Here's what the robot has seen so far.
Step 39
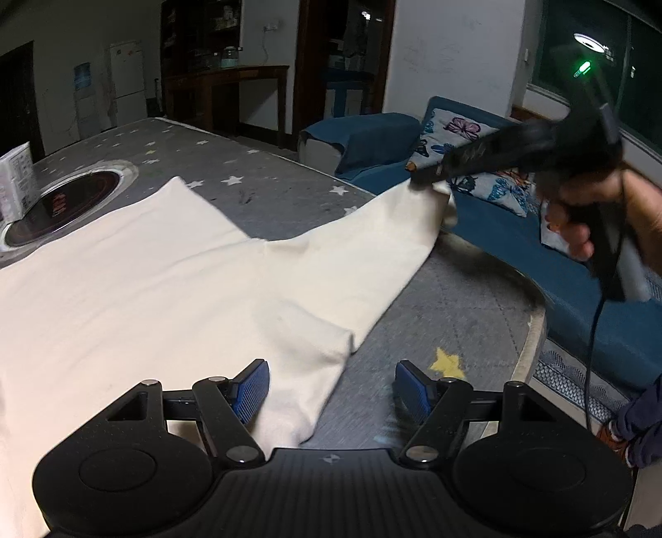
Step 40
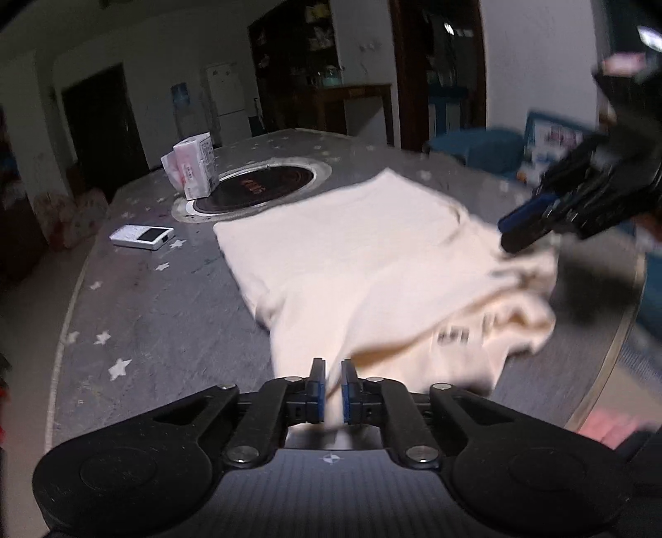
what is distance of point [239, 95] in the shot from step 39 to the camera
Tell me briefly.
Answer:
It's 99.0 inches away.
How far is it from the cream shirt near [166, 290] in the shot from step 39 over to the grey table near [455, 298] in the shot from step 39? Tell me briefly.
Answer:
That's roughly 8.8 inches.
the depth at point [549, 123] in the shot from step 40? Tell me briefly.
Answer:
Roughly 46.4 inches.
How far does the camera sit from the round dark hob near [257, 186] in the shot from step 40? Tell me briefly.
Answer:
Close to 21.5 inches.
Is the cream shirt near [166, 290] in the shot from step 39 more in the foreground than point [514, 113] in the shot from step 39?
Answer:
yes
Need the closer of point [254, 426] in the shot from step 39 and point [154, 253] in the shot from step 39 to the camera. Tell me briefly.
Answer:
Point [254, 426] in the shot from step 39, it seems.
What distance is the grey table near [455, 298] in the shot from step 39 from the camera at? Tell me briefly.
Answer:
9.2 inches from the camera.
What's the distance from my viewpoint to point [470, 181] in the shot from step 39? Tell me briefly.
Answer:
The depth is 47.5 inches.
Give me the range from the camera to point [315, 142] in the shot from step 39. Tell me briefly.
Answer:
45.9 inches, roughly.
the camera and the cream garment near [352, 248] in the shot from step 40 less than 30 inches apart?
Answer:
yes
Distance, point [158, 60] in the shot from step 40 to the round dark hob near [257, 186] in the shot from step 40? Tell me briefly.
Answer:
~185.0 inches
